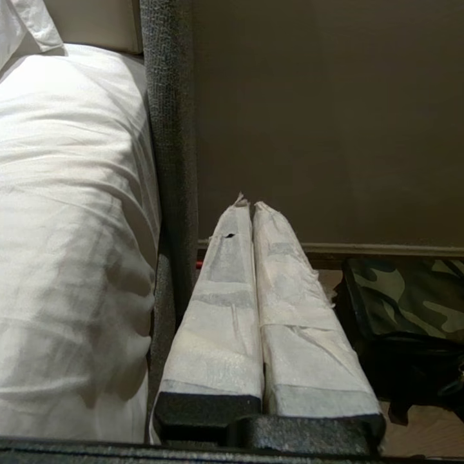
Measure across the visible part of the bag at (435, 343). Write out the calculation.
Actual span ≈ 27.5 cm
Edges: (430, 404), (443, 260)
Span in pixels = √((443 − 430)² + (404 − 260)²) = 145 px
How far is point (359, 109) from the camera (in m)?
0.780
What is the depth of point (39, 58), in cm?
49.6
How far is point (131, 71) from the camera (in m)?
0.530
